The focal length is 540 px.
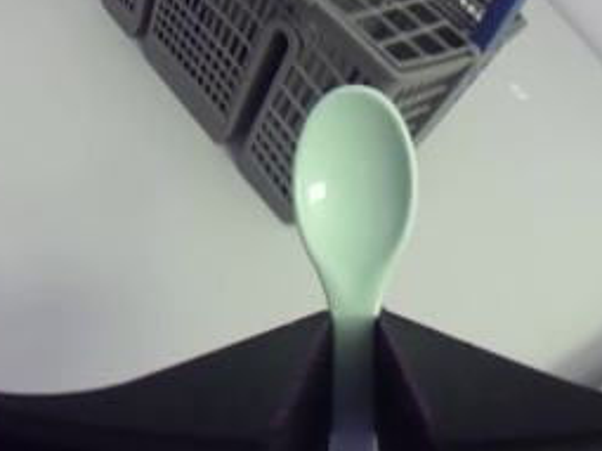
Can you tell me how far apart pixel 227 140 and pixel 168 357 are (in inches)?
5.05

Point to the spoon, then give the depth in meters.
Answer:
(352, 199), 0.101 meters

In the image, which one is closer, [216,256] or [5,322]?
[5,322]

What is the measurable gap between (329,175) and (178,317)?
0.161 m

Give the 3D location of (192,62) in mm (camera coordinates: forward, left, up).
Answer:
(287, 62, 90)

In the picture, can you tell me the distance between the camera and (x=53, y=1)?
316 mm

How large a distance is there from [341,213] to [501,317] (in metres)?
0.249

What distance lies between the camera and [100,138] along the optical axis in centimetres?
27.6

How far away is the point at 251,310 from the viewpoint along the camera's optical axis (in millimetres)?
258

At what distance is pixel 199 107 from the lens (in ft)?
0.983

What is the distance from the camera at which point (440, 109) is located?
0.267 m

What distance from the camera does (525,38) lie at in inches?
21.85

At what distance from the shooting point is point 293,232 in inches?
11.51

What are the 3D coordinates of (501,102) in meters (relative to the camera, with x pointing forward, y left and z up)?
(0.451, -0.180, 0.110)

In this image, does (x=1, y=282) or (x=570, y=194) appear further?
(x=570, y=194)

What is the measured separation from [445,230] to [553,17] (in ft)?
1.617

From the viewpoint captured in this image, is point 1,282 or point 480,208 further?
point 480,208

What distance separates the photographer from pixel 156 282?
0.811 ft
